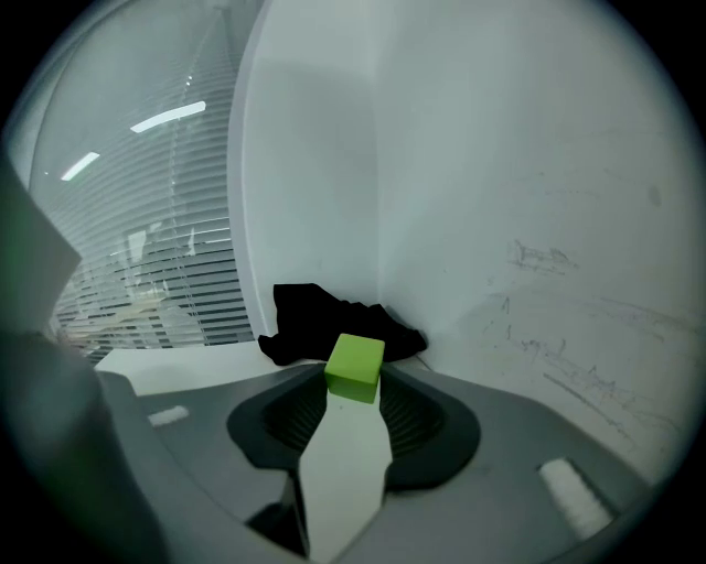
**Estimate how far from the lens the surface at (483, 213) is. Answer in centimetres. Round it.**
Roughly 14 centimetres.

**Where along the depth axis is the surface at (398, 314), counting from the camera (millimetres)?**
Its depth is about 319 millimetres.

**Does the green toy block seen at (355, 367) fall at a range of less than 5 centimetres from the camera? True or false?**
false

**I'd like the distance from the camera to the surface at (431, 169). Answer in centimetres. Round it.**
Close to 19 centimetres.

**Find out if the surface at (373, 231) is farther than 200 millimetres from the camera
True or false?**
true

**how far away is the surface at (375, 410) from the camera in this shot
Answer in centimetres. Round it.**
It's 18 centimetres away.

